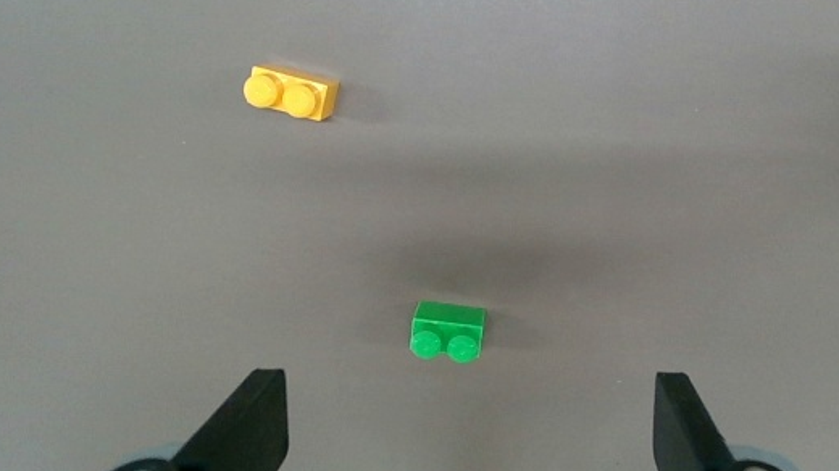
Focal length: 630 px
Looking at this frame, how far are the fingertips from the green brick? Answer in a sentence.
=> The separation between the fingertips and the green brick measures 0.402 meters.
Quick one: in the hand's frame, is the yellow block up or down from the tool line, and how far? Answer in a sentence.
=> According to the wrist camera, the yellow block sits relative to the claw's center line at 0.077 meters up.
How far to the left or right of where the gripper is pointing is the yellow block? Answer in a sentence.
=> To be in line with the yellow block, the fingertips should slide 0.163 meters to the left.
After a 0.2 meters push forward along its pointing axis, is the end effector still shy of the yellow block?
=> Yep.
